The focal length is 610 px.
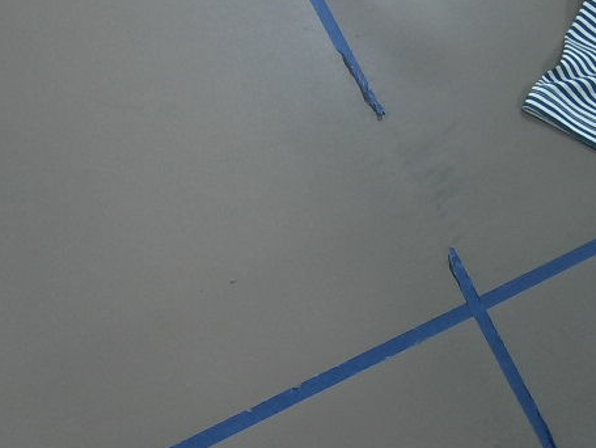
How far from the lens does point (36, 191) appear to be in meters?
0.373

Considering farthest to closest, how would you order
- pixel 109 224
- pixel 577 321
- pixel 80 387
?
pixel 577 321 > pixel 109 224 > pixel 80 387

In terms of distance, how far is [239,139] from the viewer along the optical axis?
1.353 feet

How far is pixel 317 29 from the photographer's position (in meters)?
0.450

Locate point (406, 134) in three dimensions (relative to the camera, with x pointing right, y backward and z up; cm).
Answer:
(7.7, -44.1, 6.3)

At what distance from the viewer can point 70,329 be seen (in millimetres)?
354

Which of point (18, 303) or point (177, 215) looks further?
point (177, 215)

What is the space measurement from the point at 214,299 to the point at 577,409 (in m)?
0.250

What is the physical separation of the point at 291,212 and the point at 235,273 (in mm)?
56

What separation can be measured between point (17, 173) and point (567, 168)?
383mm

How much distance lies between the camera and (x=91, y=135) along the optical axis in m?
0.391

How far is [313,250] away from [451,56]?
0.616 ft

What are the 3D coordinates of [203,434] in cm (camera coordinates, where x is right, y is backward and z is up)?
(-5.6, -35.3, -12.4)

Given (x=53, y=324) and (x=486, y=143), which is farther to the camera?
(x=486, y=143)

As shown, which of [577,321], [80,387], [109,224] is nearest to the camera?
[80,387]

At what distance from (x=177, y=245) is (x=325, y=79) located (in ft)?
0.528

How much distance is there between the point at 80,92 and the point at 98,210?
3.24 inches

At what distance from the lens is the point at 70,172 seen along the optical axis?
1.250 feet

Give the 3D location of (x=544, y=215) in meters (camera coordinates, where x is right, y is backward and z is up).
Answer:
(0.175, -0.446, 0.006)

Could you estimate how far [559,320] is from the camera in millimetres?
424

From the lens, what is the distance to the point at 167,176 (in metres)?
0.394

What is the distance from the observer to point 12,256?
0.359m

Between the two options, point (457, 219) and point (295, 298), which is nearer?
point (295, 298)
